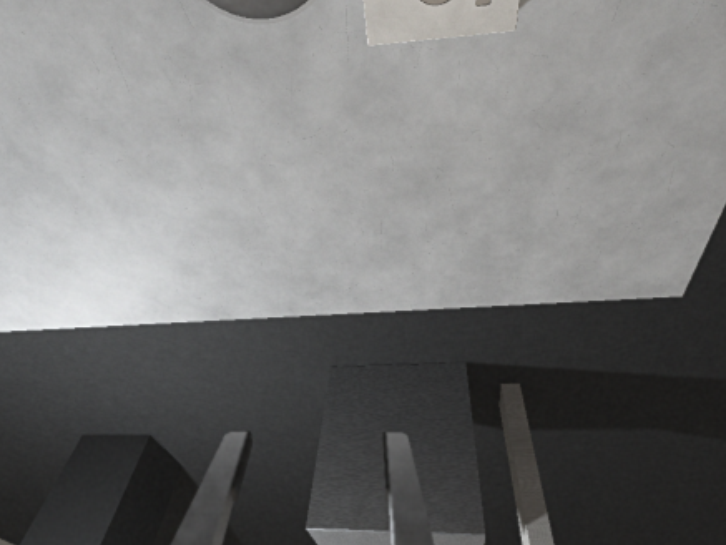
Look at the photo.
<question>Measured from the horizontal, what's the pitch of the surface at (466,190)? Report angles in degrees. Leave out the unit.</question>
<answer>0</answer>
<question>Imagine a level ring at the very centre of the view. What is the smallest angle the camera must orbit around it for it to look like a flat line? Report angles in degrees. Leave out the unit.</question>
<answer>47</answer>
